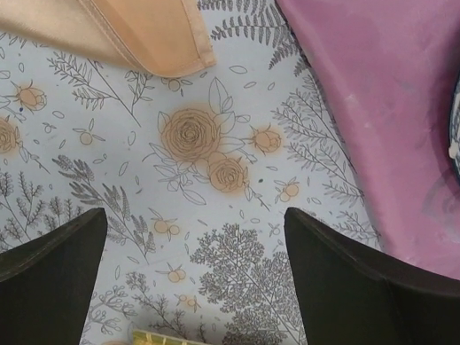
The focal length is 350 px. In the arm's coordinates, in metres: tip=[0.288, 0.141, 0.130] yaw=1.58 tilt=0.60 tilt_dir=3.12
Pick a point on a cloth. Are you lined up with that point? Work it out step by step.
Cloth: at (386, 27)
Going straight down, the gripper lands at: (192, 155)
Offset right in the image ≈ 0.130 m
Offset up in the image ≈ 0.090 m
Image right, in the arm's axes = (cos(yaw), sin(yaw)) = (cos(1.58), sin(1.58)) = (-0.009, 1.000)
Image up, in the arm's axes = (-sin(yaw), cos(yaw)) = (-1.000, -0.009)
Move = offset right × image right + offset up × image up = 0.130 × (-0.009, 1.000) + 0.090 × (-1.000, -0.009) = (-0.091, 0.129) m
Target = tip + move = (0.288, 0.141) + (-0.091, 0.129) = (0.197, 0.270) m
Length of the move = √((-0.091)² + 0.129²) = 0.158 m
Lined up (within 0.02 m)? 0.158 ≥ 0.02, so no
